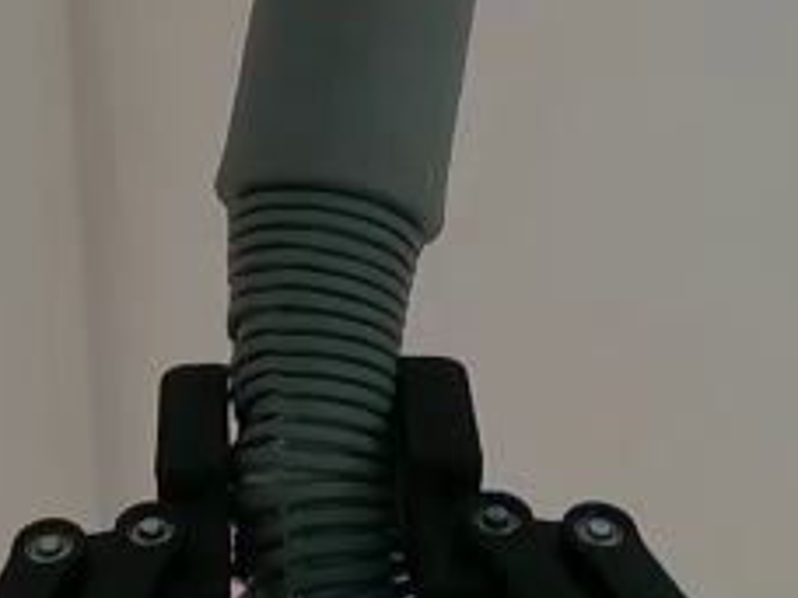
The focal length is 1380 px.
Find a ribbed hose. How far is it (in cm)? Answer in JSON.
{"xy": [320, 260], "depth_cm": 15.4}
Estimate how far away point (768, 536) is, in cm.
43.3
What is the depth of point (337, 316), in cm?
15.5
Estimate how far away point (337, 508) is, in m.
0.15
